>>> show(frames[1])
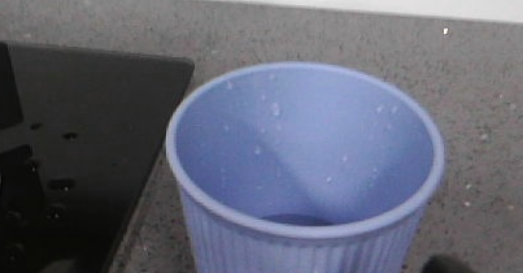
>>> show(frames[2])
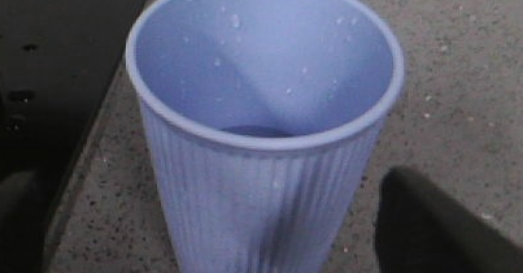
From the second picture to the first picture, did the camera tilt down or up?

up

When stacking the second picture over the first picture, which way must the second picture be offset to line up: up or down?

down

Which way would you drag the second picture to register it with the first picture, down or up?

down

